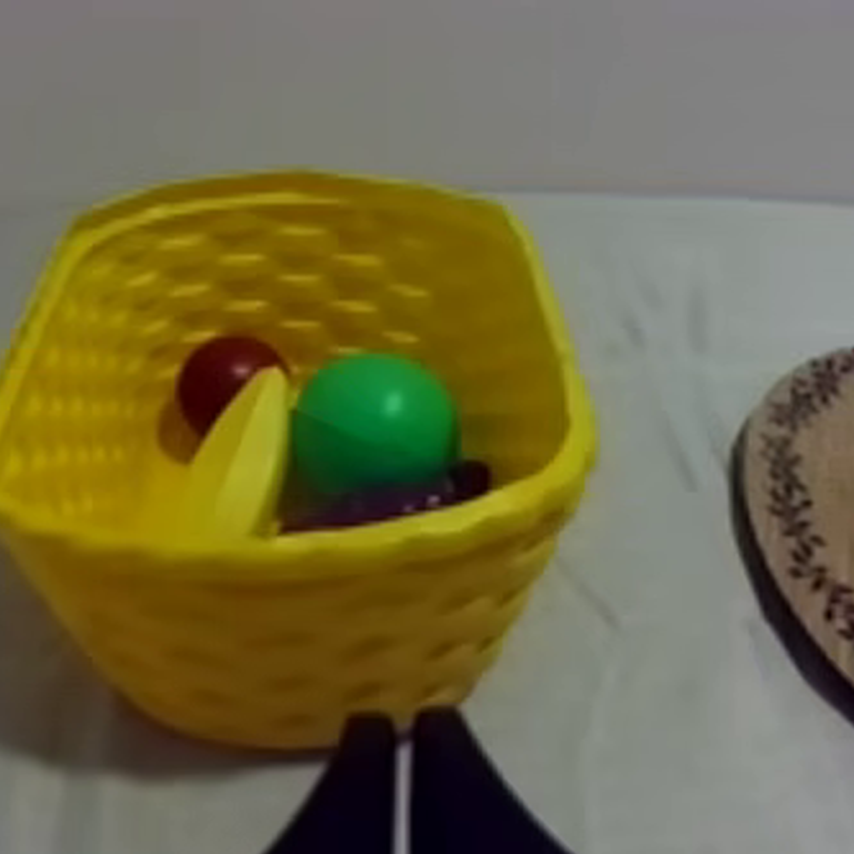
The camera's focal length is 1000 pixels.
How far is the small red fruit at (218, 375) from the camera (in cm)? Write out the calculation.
Physical size ≈ 4.4 cm
Opposite edges: (179, 410), (259, 341)
Size in the image = √((259 - 179)² + (410 - 341)²) = 106 px
Depth = focal length · physical size / size in the image = 1000 · 4.4 / 106 = 41.5 cm
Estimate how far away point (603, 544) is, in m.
0.405
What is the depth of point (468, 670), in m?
0.319
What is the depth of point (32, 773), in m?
0.319
